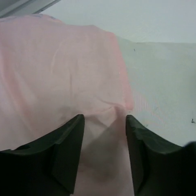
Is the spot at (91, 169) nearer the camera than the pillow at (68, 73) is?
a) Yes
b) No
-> a
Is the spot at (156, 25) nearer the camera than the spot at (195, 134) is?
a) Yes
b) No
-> b
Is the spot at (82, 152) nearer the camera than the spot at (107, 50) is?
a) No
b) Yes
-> b
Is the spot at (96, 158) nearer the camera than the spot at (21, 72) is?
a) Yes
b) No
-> a
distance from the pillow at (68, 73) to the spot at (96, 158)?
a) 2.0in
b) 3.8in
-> b
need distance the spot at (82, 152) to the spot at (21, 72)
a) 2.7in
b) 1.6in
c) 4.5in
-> c
